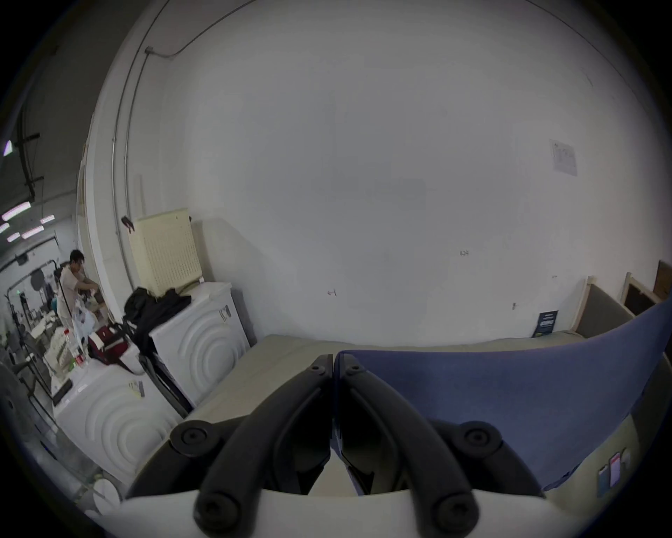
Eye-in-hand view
the depth at the surface at column 226, row 290 (cm)? Answer in a sentence. Measured from the camera, the surface at column 226, row 290 is 103.8cm away.
Estimate the distance from the camera to the surface at column 314, row 273. Report lengths in cm. Answer in a sentence. Seen from the camera, the surface at column 314, row 273 lies at a depth of 100.1cm.
Which object has the greater depth, the surface at column 180, row 255 or the surface at column 431, row 152? Answer in a sentence. For the surface at column 180, row 255 versus the surface at column 431, row 152, the deeper object is the surface at column 180, row 255.
Which object, the surface at column 169, row 356 or the surface at column 300, row 305, has more distance to the camera? Answer in a sentence. Of the two, the surface at column 169, row 356 and the surface at column 300, row 305, the farther is the surface at column 300, row 305.
I want to know how far the surface at column 247, row 143 is from the camera. Report lengths in cm. Answer in a sentence. In camera coordinates, the surface at column 247, row 143 has a depth of 85.8cm.
Please estimate how far the surface at column 247, row 143 lies from the surface at column 431, row 152. Report lengths in cm. Answer in a sentence. In the real scene, the surface at column 247, row 143 and the surface at column 431, row 152 are separated by 90.4cm, point to point.
